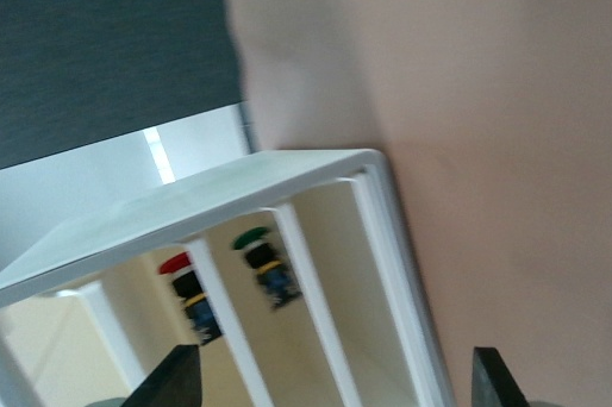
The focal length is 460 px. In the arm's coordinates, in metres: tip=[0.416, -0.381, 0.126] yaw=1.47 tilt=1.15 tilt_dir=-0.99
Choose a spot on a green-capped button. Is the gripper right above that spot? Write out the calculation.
Green-capped button: pixel (264, 263)
Going straight down, the gripper lands at: (587, 235)
Error right in the image ≈ -0.222 m
Error up in the image ≈ -0.173 m
Image right, in the arm's axes = (cos(yaw), sin(yaw)) = (cos(1.47), sin(1.47)) = (0.101, 0.995)
Image up, in the arm's axes = (-sin(yaw), cos(yaw)) = (-0.995, 0.101)
Move = error right * image right + error up * image up = -0.222 * (0.101, 0.995) + (-0.173) * (-0.995, 0.101) = (0.150, -0.238) m
Goal = tip + move = (0.416, -0.381) + (0.150, -0.238) = (0.566, -0.619) m
Distance to move = sqrt(0.150^2 + (-0.238)^2) = 0.281 m
Lined up (within 0.02 m)? 0.281 >= 0.02, so no
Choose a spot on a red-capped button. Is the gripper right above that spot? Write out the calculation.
Red-capped button: pixel (183, 285)
Going straight down, the gripper lands at: (587, 235)
Error right in the image ≈ -0.208 m
Error up in the image ≈ -0.145 m
Image right, in the arm's axes = (cos(yaw), sin(yaw)) = (cos(1.47), sin(1.47)) = (0.101, 0.995)
Image up, in the arm's axes = (-sin(yaw), cos(yaw)) = (-0.995, 0.101)
Move = error right * image right + error up * image up = -0.208 * (0.101, 0.995) + (-0.145) * (-0.995, 0.101) = (0.123, -0.222) m
Goal = tip + move = (0.416, -0.381) + (0.123, -0.222) = (0.539, -0.603) m
Distance to move = sqrt(0.123^2 + (-0.222)^2) = 0.254 m
Lined up (within 0.02 m)? 0.254 >= 0.02, so no
